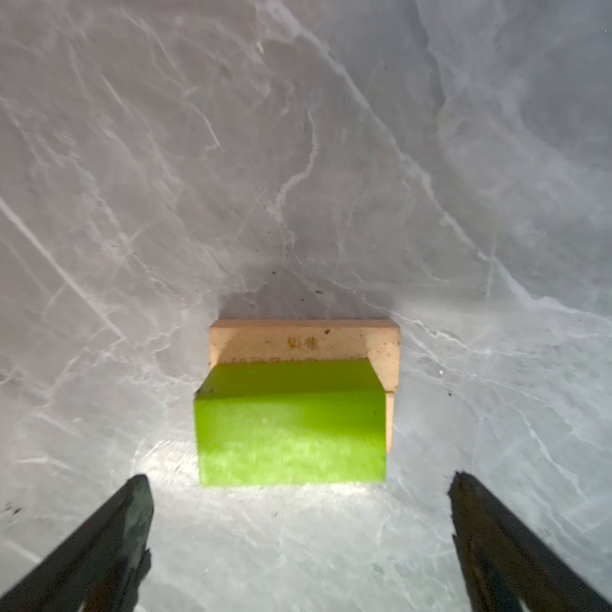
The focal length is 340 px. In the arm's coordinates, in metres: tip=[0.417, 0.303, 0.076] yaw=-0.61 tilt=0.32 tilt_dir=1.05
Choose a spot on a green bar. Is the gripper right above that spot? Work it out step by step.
Green bar: at (290, 424)
Where the gripper would land: (299, 462)
Offset right in the picture: about -0.002 m
Offset up in the picture: about 0.012 m
Picture right, in the arm's axes = (cos(yaw), sin(yaw)) = (cos(-0.61), sin(-0.61)) = (0.820, -0.573)
Picture up, in the arm's axes = (-sin(yaw), cos(yaw)) = (0.573, 0.820)
Move = offset right * picture right + offset up * picture up = -0.002 * (0.820, -0.573) + 0.012 * (0.573, 0.820) = (0.005, 0.011) m
New position = tip + move = (0.417, 0.303) + (0.005, 0.011) = (0.422, 0.314) m
Distance to move = sqrt(0.005^2 + 0.011^2) = 0.012 m
Lined up (within 0.02 m)? 0.012 < 0.02, so yes
